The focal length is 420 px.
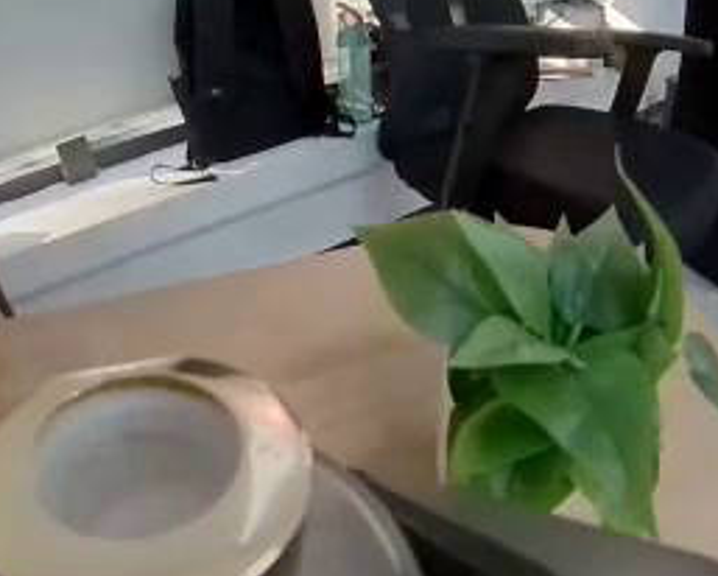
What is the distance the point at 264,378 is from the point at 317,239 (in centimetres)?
81.6

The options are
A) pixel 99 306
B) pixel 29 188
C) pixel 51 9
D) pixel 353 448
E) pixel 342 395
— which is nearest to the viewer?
pixel 353 448

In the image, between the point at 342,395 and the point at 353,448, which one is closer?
the point at 353,448

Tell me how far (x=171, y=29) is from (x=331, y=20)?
463 mm

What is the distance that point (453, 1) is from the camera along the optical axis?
854mm

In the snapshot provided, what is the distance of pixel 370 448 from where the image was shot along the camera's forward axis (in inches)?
12.32

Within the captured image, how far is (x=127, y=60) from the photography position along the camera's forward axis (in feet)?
2.54

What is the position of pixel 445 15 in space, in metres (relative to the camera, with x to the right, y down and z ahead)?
(0.217, -0.551, 0.844)

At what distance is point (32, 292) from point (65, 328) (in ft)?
1.43

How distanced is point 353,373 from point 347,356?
20 millimetres

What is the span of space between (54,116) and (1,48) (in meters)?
0.19

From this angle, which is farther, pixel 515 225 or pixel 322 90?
pixel 322 90

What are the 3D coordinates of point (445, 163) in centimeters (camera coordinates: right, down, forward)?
(15.9, -21.4, 77.7)

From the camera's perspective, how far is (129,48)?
769 mm

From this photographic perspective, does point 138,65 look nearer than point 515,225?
No

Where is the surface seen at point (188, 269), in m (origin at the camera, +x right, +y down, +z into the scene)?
(-0.375, -0.040, 0.902)

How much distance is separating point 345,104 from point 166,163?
1.557 feet

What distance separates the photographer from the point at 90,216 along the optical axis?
71.2 cm

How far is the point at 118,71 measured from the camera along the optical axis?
0.78 metres

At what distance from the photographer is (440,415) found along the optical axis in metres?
0.34

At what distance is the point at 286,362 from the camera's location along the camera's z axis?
371 mm

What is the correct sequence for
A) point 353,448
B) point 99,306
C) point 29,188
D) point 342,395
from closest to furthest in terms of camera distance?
point 353,448 → point 342,395 → point 99,306 → point 29,188

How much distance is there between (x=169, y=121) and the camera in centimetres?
98.3
